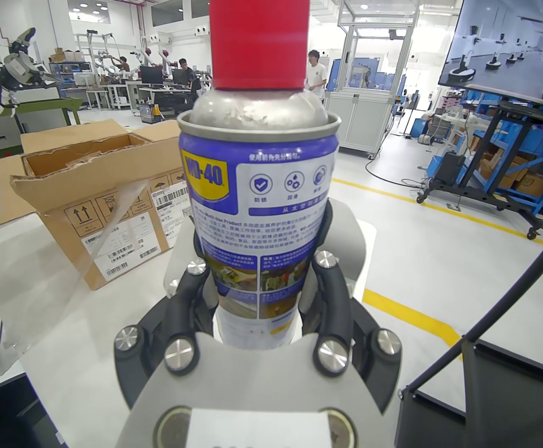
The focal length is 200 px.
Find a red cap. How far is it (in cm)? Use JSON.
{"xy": [259, 41], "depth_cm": 5.8}
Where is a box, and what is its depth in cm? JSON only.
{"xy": [78, 182], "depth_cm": 24.2}
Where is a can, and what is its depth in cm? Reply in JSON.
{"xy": [259, 154], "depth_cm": 6.0}
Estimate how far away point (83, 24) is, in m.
4.88
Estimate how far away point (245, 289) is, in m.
0.09
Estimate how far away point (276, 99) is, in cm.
6.4
